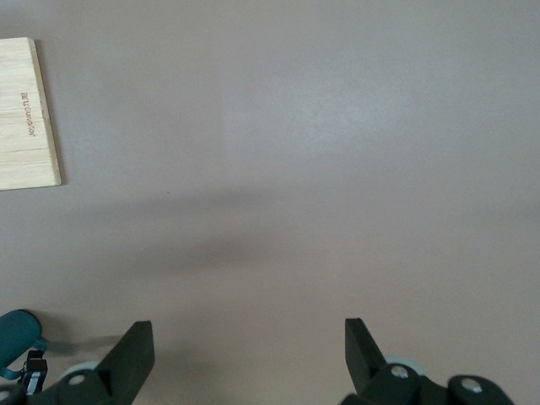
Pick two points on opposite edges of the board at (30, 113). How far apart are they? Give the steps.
Real span ≈ 23.6 cm
Endpoints: (30, 40), (30, 187)
Span in pixels = 187 - 40 = 147 px
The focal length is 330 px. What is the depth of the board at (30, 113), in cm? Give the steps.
Distance from the camera = focal length * real span / span in pixels = 330 * 23.6 / 147 = 53.0 cm
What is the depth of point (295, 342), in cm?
61.6
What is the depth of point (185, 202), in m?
0.57
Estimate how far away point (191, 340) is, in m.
0.62
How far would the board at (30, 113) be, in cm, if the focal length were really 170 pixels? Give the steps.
Distance from the camera = focal length * real span / span in pixels = 170 * 23.6 / 147 = 27.3 cm
